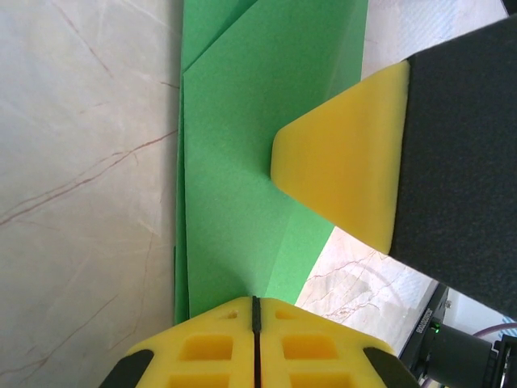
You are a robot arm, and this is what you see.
the green paper seen at (289, 52) left or right of hand: right
tool-frame up/down offset to the green paper seen at (289, 52): 6.9 cm up
the green paper seen at (289, 52) z distance from camera: 9.5 cm
